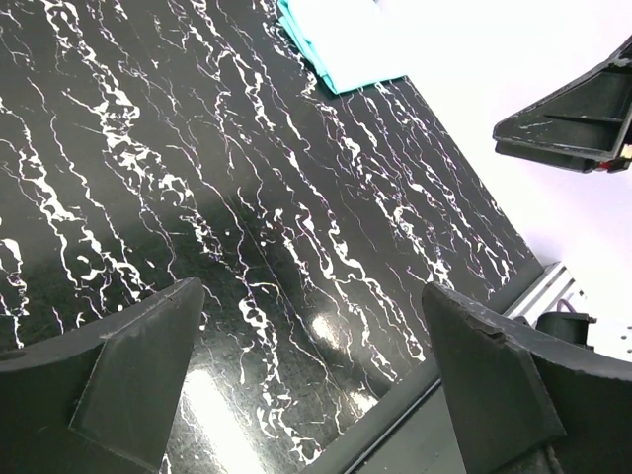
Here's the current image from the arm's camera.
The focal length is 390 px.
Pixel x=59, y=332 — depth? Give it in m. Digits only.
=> 0.384
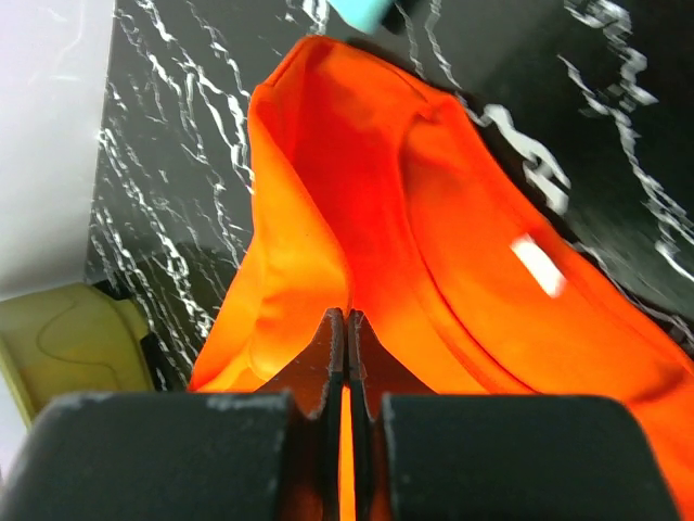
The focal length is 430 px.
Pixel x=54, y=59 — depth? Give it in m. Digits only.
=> 0.399
